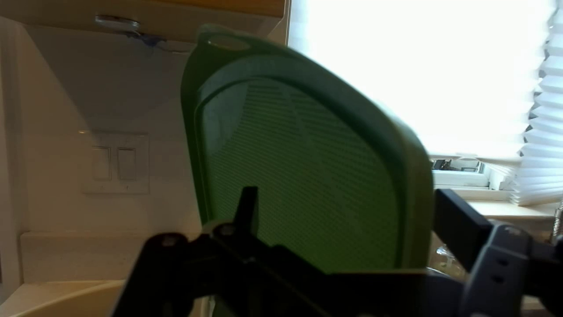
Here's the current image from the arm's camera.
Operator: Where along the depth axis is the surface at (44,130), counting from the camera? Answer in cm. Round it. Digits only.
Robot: 61
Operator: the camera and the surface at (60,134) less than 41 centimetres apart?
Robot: no
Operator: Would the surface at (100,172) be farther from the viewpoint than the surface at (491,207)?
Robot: no
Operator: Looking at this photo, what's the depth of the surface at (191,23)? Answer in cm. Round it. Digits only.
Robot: 42
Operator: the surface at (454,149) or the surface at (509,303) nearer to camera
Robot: surface at (509,303)
